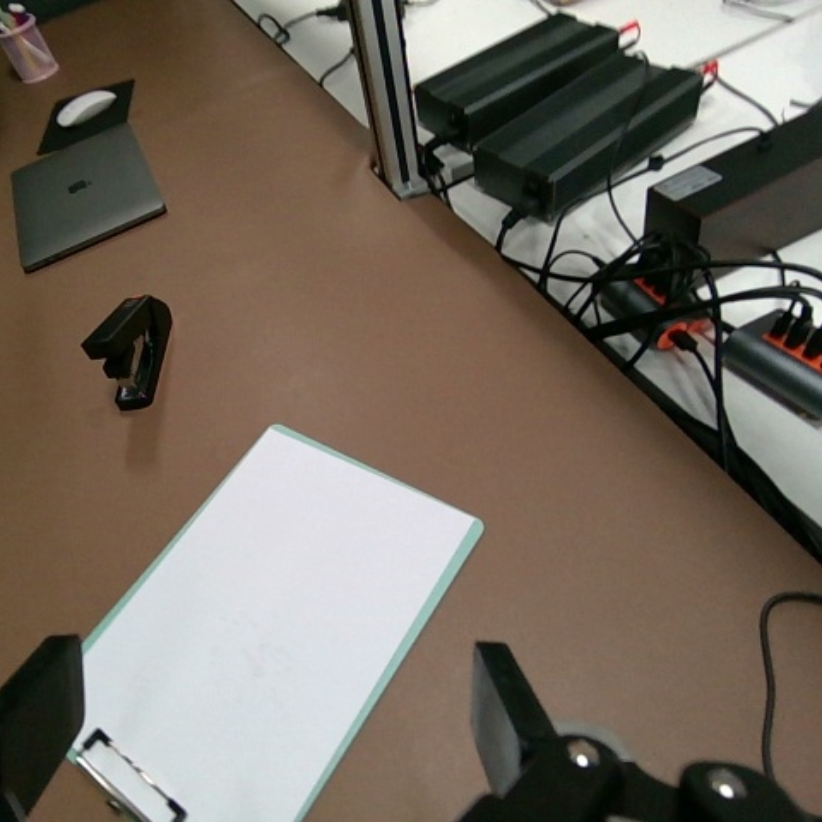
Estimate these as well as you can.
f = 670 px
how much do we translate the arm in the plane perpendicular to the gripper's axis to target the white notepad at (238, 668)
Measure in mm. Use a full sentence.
The lateral and vertical move bringing the gripper in line with the white notepad at (238, 668) is 51 millimetres to the left and 161 millimetres down.
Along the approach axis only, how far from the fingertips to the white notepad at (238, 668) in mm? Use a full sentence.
Looking down the gripper's axis, the fingertips are behind the white notepad at (238, 668) by 301 millimetres.
